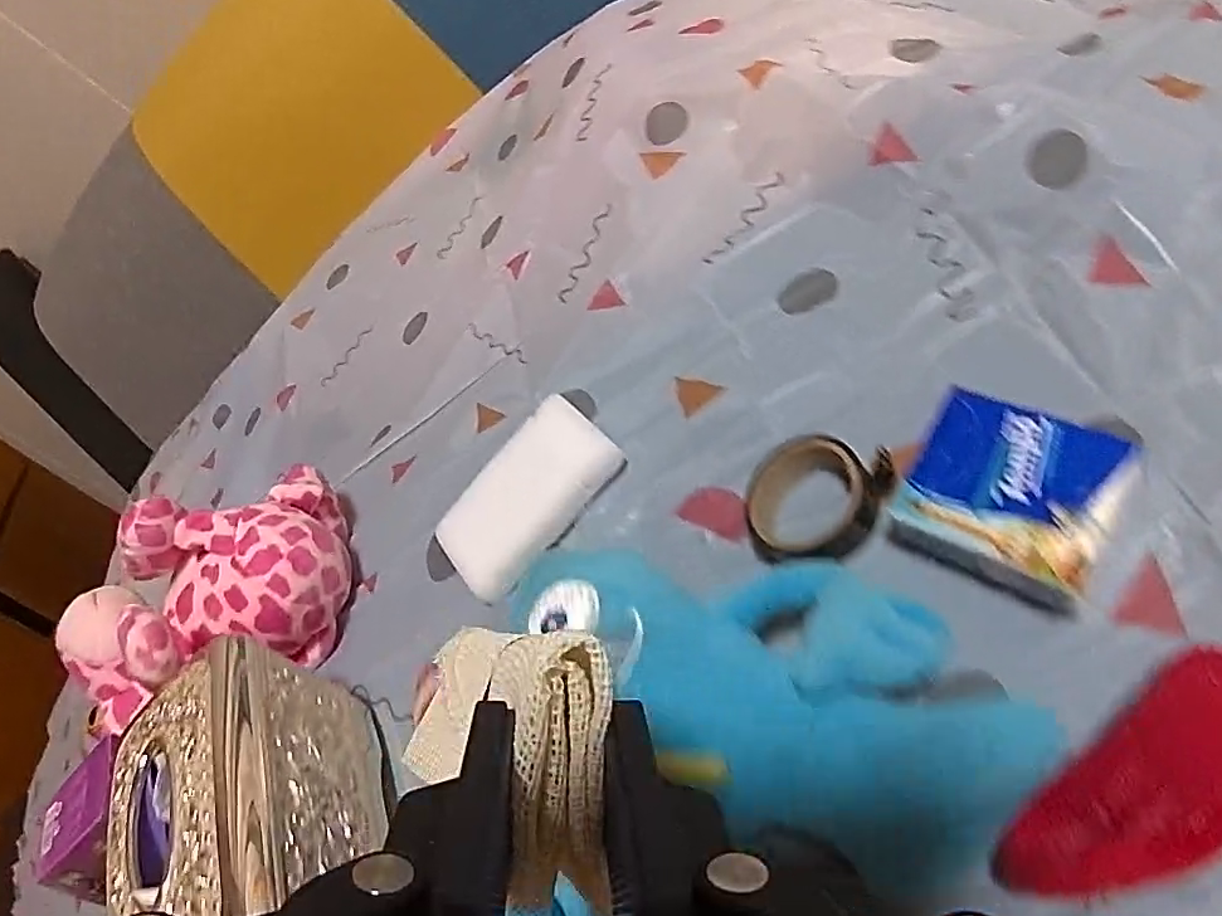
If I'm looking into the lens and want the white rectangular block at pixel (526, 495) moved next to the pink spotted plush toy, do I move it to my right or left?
Right
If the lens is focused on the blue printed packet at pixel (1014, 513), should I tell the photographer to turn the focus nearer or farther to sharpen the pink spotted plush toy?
Farther
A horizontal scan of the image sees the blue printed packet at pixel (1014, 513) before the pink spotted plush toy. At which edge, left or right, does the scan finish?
Left
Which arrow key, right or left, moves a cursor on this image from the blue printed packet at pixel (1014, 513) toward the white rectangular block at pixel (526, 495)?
Left
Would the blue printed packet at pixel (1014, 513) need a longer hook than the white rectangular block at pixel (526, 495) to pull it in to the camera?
No
